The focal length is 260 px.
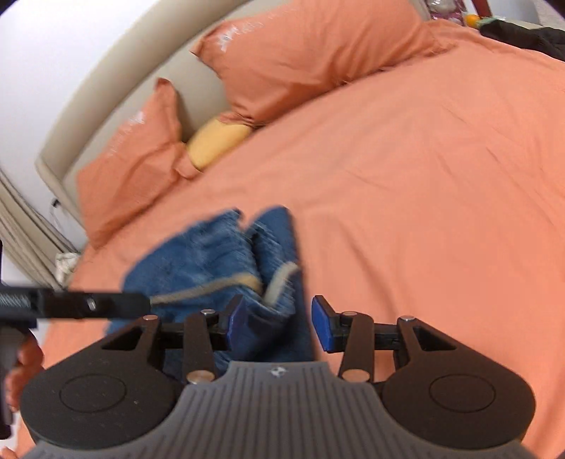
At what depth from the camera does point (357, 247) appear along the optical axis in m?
0.241

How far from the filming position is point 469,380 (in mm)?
46

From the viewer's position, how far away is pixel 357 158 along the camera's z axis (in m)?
0.341

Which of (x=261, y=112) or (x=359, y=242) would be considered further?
(x=261, y=112)

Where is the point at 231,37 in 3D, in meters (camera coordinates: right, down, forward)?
(-0.153, -0.616, 0.625)

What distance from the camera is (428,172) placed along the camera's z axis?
24.9 cm

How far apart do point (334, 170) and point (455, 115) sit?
204mm

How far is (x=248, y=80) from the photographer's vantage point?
641mm

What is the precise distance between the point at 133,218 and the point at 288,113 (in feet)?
2.061

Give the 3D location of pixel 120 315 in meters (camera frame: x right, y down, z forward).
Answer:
(-0.121, 0.059, 0.167)

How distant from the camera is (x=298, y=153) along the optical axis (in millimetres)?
444

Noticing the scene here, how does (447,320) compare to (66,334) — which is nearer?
(447,320)

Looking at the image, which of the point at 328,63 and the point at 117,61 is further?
the point at 117,61

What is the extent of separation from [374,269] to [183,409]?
0.650ft

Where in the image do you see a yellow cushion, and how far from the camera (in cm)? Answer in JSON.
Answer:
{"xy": [217, 139], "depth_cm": 70.8}

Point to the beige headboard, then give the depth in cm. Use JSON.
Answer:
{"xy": [116, 81], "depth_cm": 80.6}

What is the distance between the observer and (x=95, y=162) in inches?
33.53

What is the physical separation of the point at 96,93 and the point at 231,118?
741 mm

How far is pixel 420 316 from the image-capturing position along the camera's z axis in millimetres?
164
